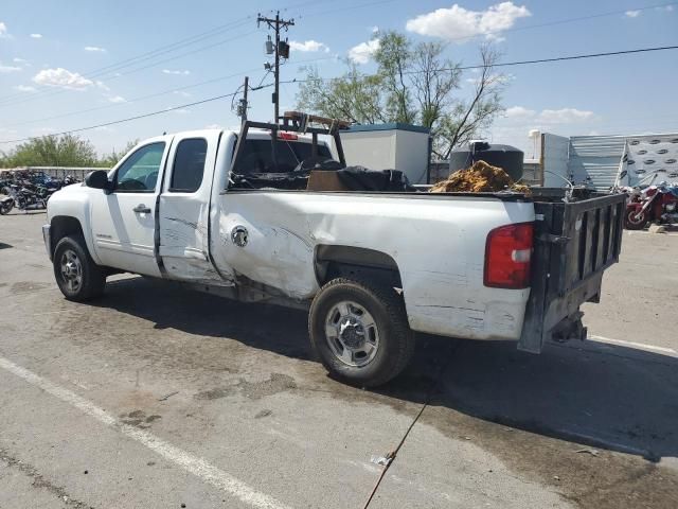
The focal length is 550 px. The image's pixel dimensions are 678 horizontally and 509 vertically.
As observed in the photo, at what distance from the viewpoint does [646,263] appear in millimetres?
10414

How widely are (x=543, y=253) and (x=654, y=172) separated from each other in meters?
18.7

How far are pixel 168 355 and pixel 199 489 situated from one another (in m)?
2.21

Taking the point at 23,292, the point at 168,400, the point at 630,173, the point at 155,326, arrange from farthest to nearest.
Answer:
the point at 630,173, the point at 23,292, the point at 155,326, the point at 168,400

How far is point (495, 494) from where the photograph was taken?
2908mm

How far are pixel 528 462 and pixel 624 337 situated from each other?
314 cm

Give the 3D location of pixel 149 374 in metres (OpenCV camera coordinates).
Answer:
(-1.55, 0.98, 4.51)

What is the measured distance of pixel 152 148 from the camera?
19.2ft

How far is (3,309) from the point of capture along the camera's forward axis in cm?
659

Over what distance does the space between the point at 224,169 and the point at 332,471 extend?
2941mm

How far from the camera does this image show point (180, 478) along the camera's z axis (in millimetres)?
3027

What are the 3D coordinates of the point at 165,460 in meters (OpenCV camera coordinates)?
(-1.01, 1.20, 3.21)

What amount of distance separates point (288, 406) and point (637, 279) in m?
7.16

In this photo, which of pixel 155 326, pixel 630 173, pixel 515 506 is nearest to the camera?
pixel 515 506

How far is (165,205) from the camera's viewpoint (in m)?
5.39

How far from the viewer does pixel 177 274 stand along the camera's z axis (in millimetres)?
5438

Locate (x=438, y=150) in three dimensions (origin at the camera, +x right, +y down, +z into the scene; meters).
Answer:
(7.08, -7.46, 39.41)

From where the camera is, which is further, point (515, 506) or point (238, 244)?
point (238, 244)

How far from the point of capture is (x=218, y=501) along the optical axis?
9.31ft

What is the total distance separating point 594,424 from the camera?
373 centimetres

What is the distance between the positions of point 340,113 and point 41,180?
2068 cm

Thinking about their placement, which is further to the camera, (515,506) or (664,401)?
(664,401)

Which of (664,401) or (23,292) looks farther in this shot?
(23,292)
